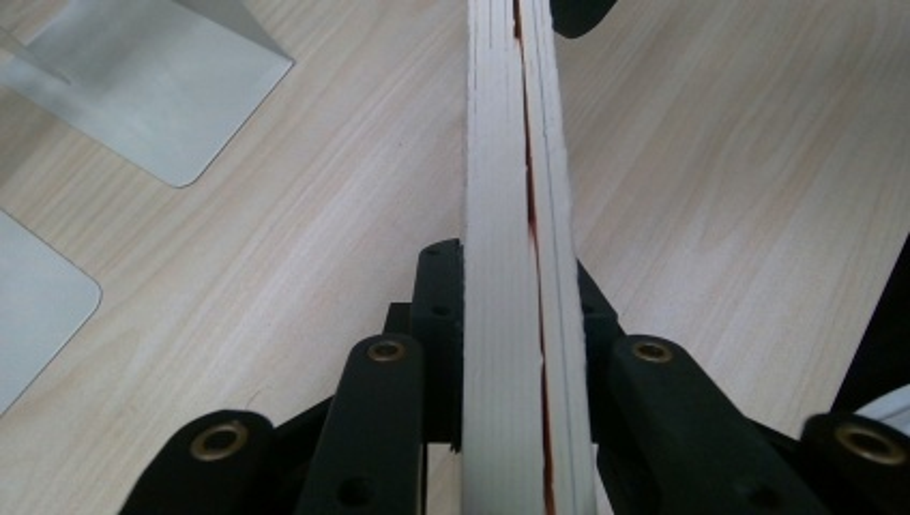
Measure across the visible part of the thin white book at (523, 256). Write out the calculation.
Real size ≈ 1.9 cm
Endpoints: (464, 256), (574, 256)
Size in pixels = 574 - 464 = 110 px
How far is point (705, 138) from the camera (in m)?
0.211
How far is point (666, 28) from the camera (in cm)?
23.1
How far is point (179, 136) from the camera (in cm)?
22.2
